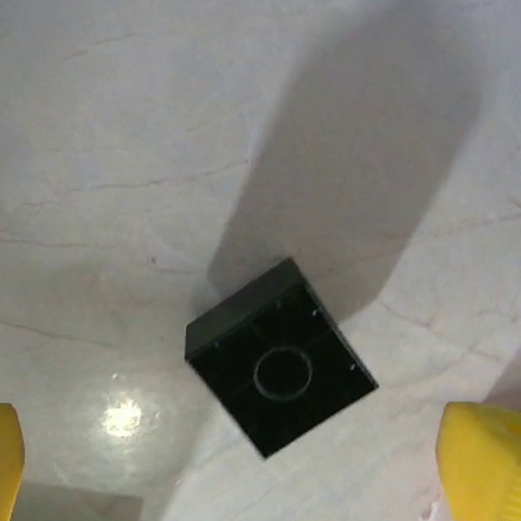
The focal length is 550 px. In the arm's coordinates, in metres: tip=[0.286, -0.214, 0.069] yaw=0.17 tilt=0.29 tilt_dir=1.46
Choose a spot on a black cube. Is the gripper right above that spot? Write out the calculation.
Black cube: at (281, 357)
Spot straight below the gripper: (217, 363)
Gap right in the picture ≈ 0.014 m
Gap up in the picture ≈ 0.001 m
Picture right, in the arm's axes = (cos(yaw), sin(yaw)) = (cos(0.17), sin(0.17)) = (0.986, 0.169)
Picture up, in the arm's axes = (-sin(yaw), cos(yaw)) = (-0.169, 0.986)
Move = gap right × picture right + gap up × picture up = 0.014 × (0.986, 0.169) + 0.001 × (-0.169, 0.986) = (0.014, 0.003) m
New position = tip + move = (0.286, -0.214) + (0.014, 0.003) = (0.300, -0.211) m
Distance to move = √(0.014² + 0.003²) = 0.014 m
Lined up (within 0.02 m)? 0.014 < 0.02, so yes
